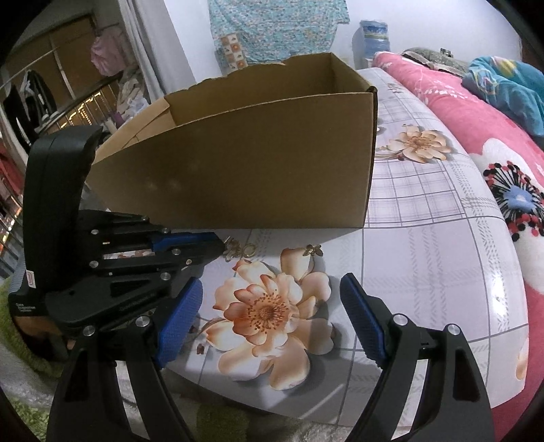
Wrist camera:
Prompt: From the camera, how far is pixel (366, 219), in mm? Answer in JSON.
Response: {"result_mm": 165}

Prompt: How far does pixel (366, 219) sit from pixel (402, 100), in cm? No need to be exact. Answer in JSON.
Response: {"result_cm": 28}

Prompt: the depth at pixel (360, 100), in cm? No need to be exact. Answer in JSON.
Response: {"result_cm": 8}

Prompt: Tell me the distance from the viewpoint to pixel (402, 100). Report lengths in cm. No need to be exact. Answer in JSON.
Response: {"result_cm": 27}

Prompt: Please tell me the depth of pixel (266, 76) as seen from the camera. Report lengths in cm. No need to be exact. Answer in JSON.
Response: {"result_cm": 25}

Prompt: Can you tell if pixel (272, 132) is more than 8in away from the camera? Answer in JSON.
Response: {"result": false}

